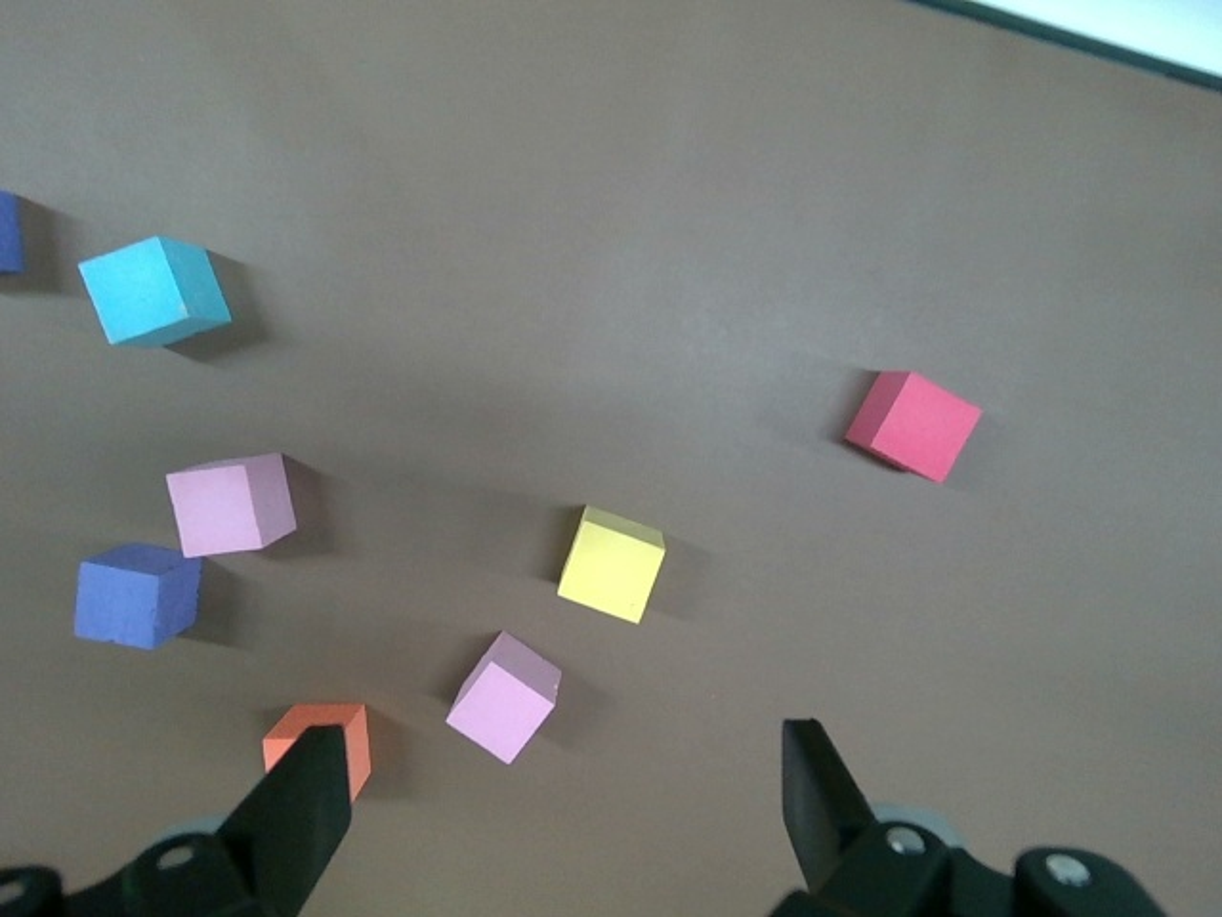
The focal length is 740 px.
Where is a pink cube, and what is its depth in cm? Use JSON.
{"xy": [913, 425], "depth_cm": 51.3}
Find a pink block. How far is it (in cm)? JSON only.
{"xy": [231, 505], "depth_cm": 53.0}
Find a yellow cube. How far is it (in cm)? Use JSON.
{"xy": [613, 564], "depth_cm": 53.1}
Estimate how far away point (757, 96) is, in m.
0.544
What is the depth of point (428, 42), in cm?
54.2
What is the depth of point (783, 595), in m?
0.595
